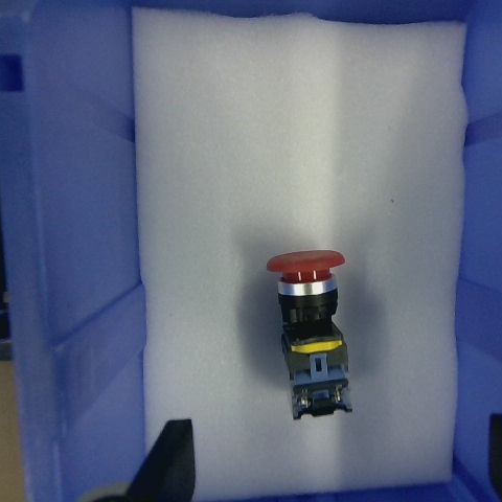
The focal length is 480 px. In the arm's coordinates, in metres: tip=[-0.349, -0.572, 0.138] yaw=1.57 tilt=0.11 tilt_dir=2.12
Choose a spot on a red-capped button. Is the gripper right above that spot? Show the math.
Red-capped button: at (301, 266)
Spot straight below the gripper: (313, 366)
Offset right in the image ~ -0.005 m
Offset up in the image ~ 0.049 m
Image right, in the arm's axes = (cos(yaw), sin(yaw)) = (cos(1.57), sin(1.57)) = (0.001, 1.000)
Image up, in the arm's axes = (-sin(yaw), cos(yaw)) = (-1.000, 0.001)
Move = offset right * image right + offset up * image up = -0.005 * (0.001, 1.000) + 0.049 * (-1.000, 0.001) = (-0.049, -0.005) m
New position = tip + move = (-0.349, -0.572) + (-0.049, -0.005) = (-0.398, -0.577) m
Distance to move = sqrt((-0.049)**2 + (-0.005)**2) = 0.049 m
Lined up (within 0.02 m)? 0.049 >= 0.02, so no
